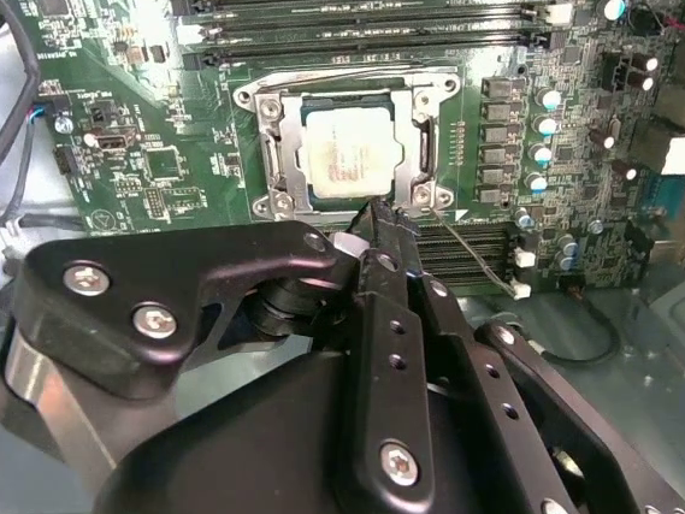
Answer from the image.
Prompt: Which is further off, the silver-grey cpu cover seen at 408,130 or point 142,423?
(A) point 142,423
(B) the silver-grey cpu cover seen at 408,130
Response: B

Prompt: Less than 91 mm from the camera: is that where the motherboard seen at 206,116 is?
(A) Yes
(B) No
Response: B

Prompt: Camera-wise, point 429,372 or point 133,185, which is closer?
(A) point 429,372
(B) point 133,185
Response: A

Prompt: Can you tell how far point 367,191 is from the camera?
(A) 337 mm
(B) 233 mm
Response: B

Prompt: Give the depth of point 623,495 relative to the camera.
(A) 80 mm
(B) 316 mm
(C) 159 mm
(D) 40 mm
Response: A

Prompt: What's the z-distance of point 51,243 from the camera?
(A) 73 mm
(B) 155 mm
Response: A

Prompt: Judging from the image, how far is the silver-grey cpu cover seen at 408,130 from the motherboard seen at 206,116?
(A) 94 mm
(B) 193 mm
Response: A

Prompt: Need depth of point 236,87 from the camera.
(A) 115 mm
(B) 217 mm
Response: B

